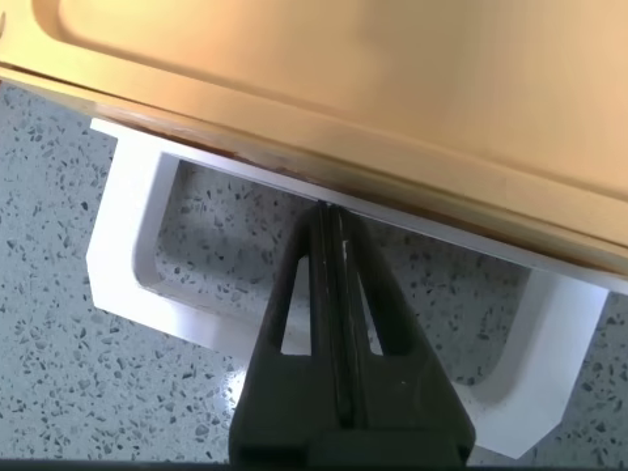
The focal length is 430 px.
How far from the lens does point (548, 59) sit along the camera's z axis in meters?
0.083

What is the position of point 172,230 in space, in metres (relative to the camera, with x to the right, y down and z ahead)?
(-0.058, -0.002, 0.169)

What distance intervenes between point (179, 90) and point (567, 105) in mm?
77

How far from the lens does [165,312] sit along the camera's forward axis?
126 millimetres

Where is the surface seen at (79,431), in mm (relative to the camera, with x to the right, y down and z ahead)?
(-99, 83, 173)

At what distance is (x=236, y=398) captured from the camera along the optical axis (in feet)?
0.551

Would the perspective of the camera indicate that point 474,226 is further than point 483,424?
No

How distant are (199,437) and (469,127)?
15.4 centimetres

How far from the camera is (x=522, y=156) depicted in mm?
84

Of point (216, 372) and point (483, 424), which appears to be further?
point (216, 372)

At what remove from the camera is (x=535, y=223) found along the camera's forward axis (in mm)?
84

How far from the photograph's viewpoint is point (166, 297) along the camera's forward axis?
0.127m

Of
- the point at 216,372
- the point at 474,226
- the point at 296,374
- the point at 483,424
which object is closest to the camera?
the point at 296,374

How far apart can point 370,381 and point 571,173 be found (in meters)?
0.055

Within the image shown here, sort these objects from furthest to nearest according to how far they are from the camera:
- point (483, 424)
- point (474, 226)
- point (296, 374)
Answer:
point (483, 424) > point (474, 226) > point (296, 374)

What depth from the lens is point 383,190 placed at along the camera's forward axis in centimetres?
9.2

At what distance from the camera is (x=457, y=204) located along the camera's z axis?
3.37 inches

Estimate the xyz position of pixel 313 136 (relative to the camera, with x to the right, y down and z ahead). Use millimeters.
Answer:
(0, -20, 85)

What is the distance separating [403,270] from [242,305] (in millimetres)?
64

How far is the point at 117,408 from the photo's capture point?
0.562 feet

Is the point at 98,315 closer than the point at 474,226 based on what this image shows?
No

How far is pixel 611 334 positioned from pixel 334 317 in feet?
0.426

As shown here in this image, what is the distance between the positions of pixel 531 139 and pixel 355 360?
0.177ft
